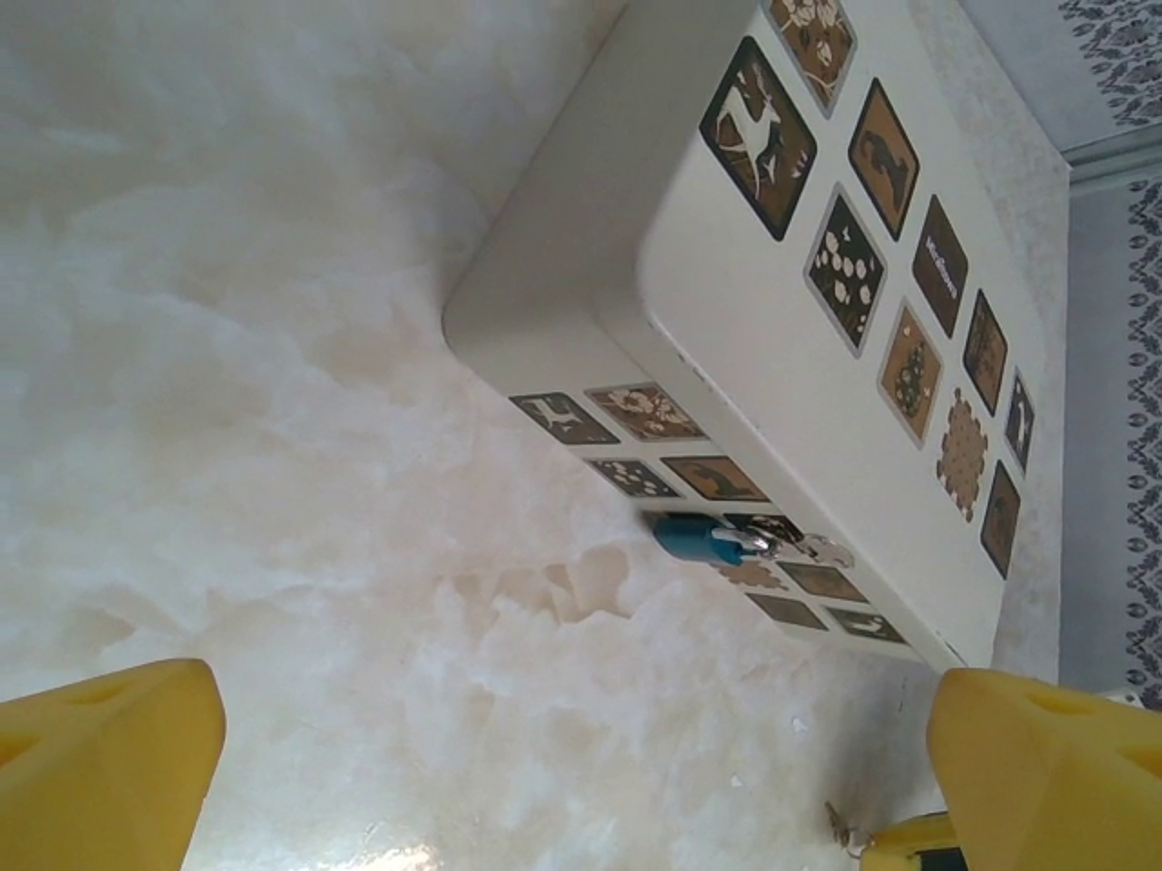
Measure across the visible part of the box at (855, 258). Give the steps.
True size: about 17.8 cm
Edge pixels: (695, 516), (947, 111)
Size in pixels = sqrt((947 - 695)^2 + (516 - 111)^2) = 477 px
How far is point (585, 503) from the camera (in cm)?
25.4
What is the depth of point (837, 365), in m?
0.206
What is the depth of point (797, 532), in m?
0.223
